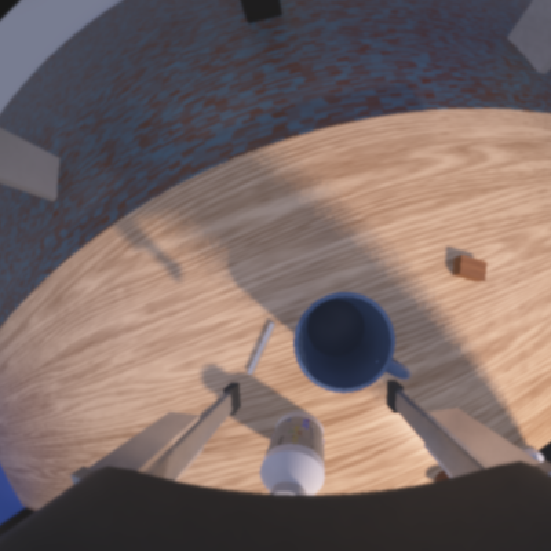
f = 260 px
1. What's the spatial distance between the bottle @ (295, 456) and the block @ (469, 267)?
Approx. 10.3 inches.
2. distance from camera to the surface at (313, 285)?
Approx. 11.1 inches.
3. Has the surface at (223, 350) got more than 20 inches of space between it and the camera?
Nope.
